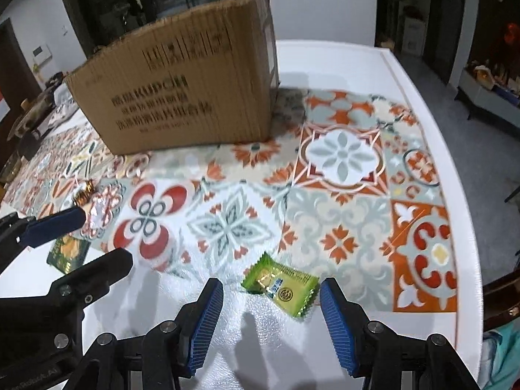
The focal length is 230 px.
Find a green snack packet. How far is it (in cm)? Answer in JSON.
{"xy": [291, 288], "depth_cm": 14.9}
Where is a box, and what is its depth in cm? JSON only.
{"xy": [195, 76], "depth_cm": 16.6}
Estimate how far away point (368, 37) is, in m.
0.874
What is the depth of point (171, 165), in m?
0.245
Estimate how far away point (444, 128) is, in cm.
126.9
